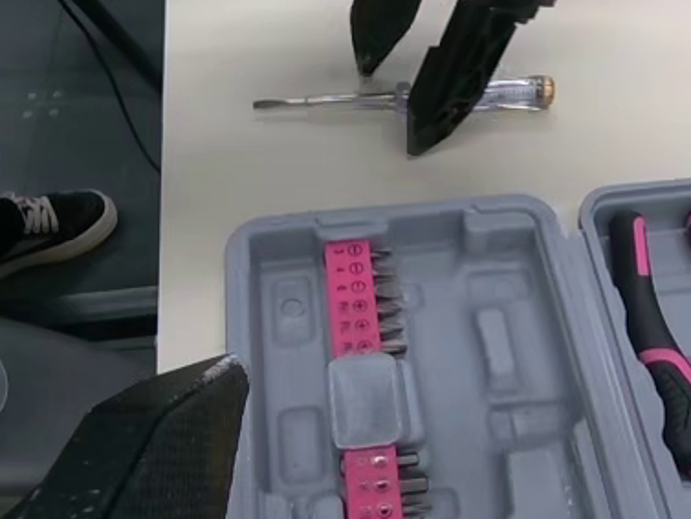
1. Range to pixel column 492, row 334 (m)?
0.241 metres
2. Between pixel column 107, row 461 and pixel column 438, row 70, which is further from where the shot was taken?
pixel column 438, row 70
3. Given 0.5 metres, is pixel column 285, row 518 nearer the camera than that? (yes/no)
yes
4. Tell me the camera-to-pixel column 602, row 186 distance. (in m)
0.284 metres
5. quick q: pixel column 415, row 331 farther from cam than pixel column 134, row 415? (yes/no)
yes
